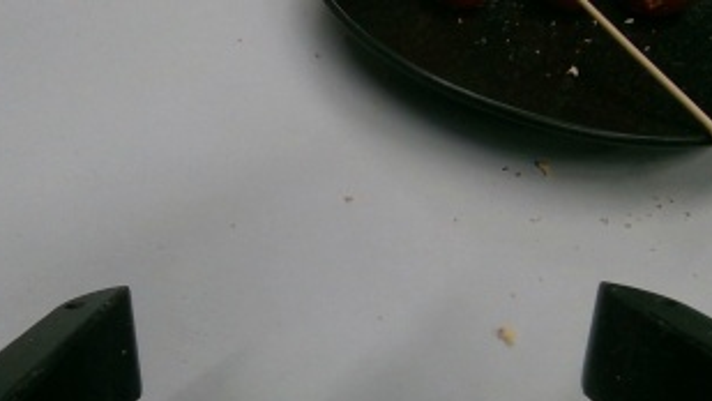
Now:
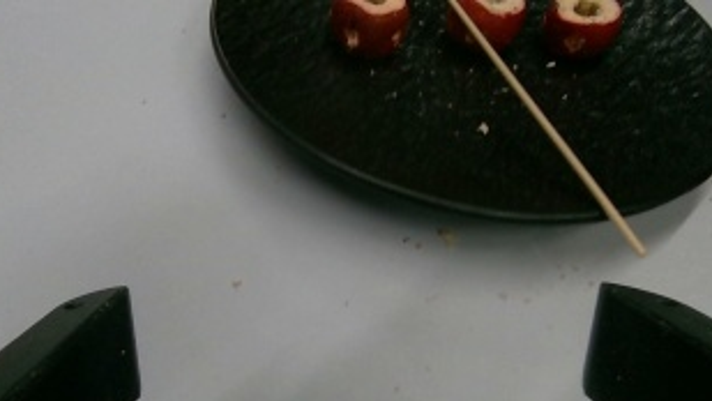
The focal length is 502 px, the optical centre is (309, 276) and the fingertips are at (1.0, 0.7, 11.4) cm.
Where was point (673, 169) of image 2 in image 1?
out of view
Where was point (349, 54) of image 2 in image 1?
[437, 3]
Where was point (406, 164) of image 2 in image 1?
[508, 94]
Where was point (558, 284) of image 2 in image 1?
[656, 212]
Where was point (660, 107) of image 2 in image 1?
out of view
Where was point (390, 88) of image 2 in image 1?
[479, 35]
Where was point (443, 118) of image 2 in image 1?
[533, 62]
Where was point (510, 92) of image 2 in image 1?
[595, 40]
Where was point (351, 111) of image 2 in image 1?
[446, 50]
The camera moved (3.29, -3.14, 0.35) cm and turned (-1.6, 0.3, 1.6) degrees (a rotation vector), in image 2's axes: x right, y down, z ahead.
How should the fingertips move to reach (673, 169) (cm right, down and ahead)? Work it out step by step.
In image 1: out of view, so can't triangulate
Depth ≈ 16.5 cm
Right of the camera ≈ 12.1 cm
Down from the camera ≈ -3.6 cm
From the fingertips = (right, down, depth) - fingertips = (12.1, -3.6, 16.5) - (1.0, 0.7, 11.4) = (11.1, -4.3, 5.1) cm
Is that point where the fingertips would close? no
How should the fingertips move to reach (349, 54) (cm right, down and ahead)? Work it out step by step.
In image 1: (437, 3)
Lens distortion: small
With the camera's turn undone = (437, 3) rotated by (1.6, -0.3, -1.6) degrees = (428, -19)
Shift in x = 428 - 349 = 79 px
Pixels from centre = 428 - 309 = 119 px
Depth = (focal length * move right - pixels from centre * move ahead) / shift = (502 * 3.29 - 119 * 0.35) / 79 = (1651.58 - 41.65) / 79 = 1609.93 / 79 = 20.4 cm
Right of the camera = (x - centre x) * depth / focal length = (349 - 309) * 20.4 / 502 = 1.6 cm
Down from the camera = (y - centre y) * depth / focal length = (54 - 276) * 20.4 / 502 = -9.0 cm
From the fingertips = (right, down, depth) - fingertips = (1.6, -9.0, 20.4) - (1.0, 0.7, 11.4) = (0.6, -9.7, 9.0) cm
Is that point where the fingertips would close? no
